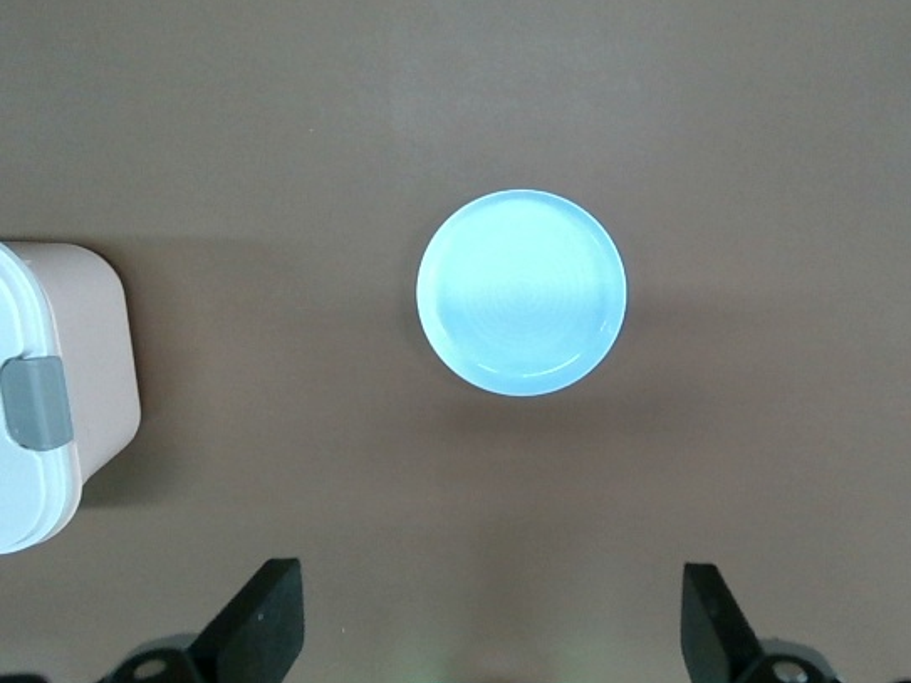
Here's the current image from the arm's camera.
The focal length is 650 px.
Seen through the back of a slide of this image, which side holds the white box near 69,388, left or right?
right
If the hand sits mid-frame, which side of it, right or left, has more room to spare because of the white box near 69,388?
right
